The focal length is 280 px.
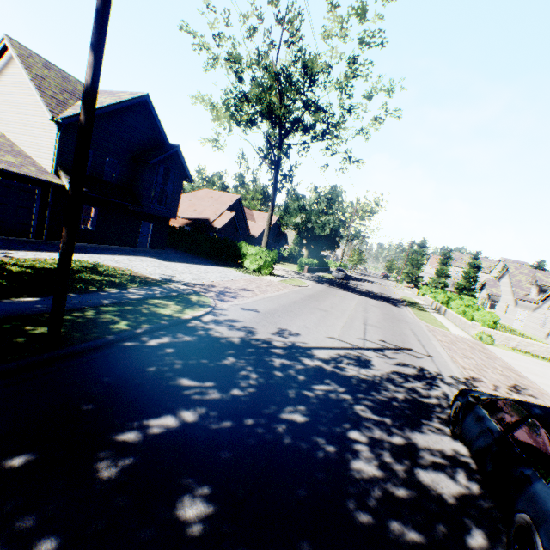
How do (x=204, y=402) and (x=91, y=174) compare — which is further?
(x=91, y=174)

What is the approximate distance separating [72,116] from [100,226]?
269 inches

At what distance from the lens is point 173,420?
4.39 metres

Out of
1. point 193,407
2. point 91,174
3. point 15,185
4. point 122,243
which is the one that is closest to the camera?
point 193,407

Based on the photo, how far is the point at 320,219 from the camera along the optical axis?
4312 cm

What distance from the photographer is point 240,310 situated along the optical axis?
1154cm

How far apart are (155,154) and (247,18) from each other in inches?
417

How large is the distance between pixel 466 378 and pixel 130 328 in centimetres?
1114

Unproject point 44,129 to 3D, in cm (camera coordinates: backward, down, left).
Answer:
(-1616, -856, 1356)

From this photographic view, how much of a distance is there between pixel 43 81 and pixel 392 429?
2463 centimetres

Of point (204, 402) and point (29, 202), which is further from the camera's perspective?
point (29, 202)

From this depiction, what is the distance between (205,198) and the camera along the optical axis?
1377 inches

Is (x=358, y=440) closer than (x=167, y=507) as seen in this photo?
No

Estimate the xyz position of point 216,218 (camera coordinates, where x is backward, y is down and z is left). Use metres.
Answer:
(-31.83, -6.51, 6.71)

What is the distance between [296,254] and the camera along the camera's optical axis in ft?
180

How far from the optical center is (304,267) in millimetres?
37500

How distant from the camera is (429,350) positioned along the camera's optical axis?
494 inches

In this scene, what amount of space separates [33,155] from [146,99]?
8.29m

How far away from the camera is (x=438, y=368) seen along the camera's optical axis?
10250mm

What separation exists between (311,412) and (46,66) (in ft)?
84.8

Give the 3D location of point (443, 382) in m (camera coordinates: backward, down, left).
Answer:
(-8.88, 3.48, -5.43)

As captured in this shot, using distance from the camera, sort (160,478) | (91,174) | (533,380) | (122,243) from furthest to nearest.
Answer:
(122,243), (91,174), (533,380), (160,478)

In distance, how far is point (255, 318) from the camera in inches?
432
